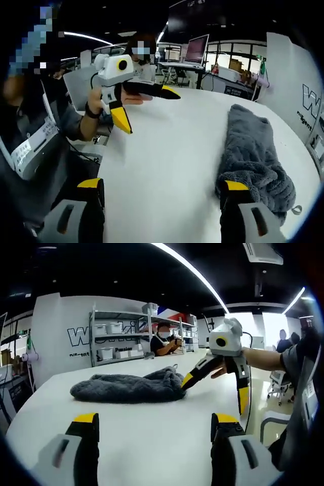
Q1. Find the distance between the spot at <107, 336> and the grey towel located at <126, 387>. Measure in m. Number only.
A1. 2.48

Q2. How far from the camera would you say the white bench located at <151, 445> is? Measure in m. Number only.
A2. 0.12

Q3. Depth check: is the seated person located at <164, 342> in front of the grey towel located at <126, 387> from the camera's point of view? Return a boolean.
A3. false

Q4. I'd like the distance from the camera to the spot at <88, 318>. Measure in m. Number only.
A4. 2.33

